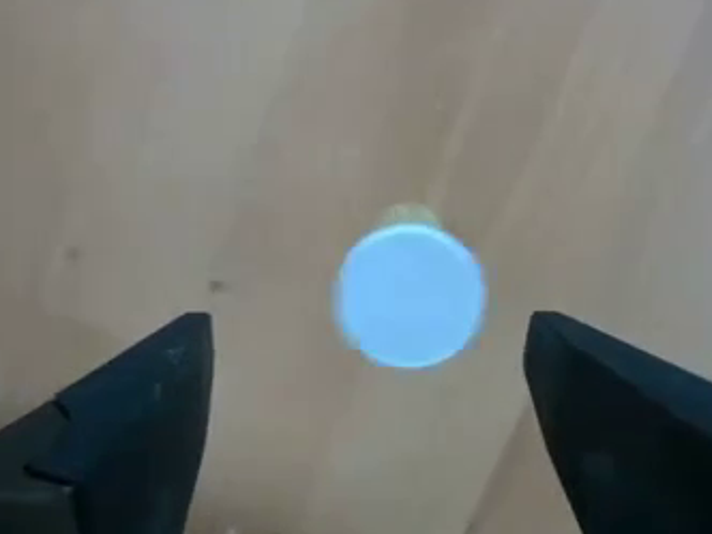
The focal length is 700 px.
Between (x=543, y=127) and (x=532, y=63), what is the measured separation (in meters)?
0.016

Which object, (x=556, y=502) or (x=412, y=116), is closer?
(x=556, y=502)

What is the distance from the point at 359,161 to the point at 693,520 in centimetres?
12.0

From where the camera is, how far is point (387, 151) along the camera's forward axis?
171 millimetres

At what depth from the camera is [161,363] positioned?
83 mm

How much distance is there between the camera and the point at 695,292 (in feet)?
0.595

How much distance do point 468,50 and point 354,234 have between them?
52 millimetres

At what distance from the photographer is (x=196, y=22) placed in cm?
16.3

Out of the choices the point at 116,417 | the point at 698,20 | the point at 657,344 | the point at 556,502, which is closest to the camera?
the point at 116,417

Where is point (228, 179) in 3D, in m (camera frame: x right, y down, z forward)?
(-0.033, -0.022, 0.173)

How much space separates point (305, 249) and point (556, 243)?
0.206ft

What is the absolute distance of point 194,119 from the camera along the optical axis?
0.169 metres

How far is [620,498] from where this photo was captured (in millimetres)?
78

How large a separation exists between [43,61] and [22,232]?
45mm

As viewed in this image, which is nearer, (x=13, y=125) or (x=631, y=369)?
(x=631, y=369)

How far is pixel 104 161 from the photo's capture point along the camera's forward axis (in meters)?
0.171

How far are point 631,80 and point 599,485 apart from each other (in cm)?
11.6

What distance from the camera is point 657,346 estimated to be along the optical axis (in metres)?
0.185

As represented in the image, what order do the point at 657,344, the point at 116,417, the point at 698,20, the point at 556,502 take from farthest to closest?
the point at 657,344
the point at 698,20
the point at 556,502
the point at 116,417

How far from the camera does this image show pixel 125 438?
0.217 feet

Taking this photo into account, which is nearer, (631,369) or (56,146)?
(631,369)

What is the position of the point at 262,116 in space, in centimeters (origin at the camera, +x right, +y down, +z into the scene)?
(-2.3, -3.7, 16.9)

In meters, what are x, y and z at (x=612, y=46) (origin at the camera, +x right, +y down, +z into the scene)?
(0.060, -0.052, 0.166)
